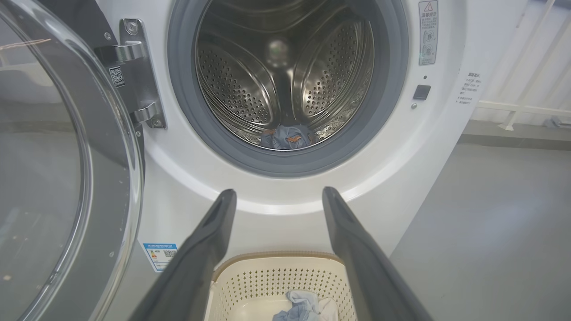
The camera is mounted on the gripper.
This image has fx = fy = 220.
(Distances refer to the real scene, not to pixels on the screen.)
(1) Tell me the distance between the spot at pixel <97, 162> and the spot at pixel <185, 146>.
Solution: About 15.7 cm
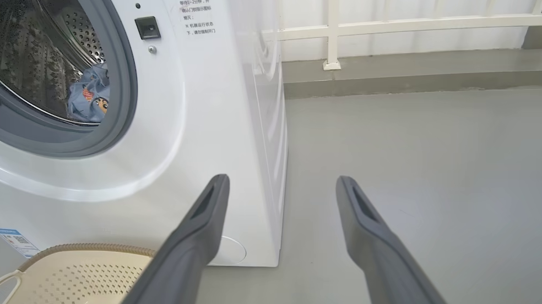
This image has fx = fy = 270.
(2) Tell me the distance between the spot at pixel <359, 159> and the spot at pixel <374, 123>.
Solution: About 18.7 cm
